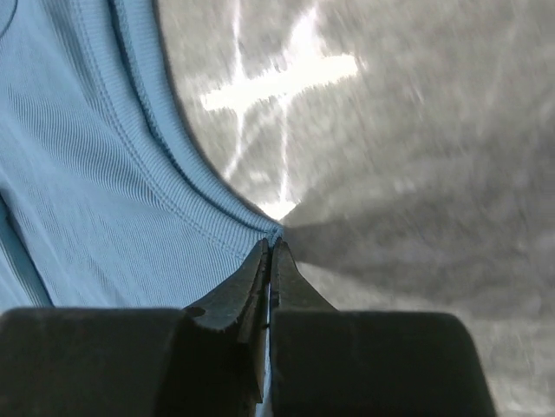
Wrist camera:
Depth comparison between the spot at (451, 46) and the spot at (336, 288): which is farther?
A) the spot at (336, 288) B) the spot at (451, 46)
A) the spot at (336, 288)
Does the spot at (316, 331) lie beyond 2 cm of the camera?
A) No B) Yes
B) Yes
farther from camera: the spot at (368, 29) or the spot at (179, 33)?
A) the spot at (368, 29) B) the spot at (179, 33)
B) the spot at (179, 33)
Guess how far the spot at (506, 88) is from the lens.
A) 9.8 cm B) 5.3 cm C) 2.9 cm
A) 9.8 cm
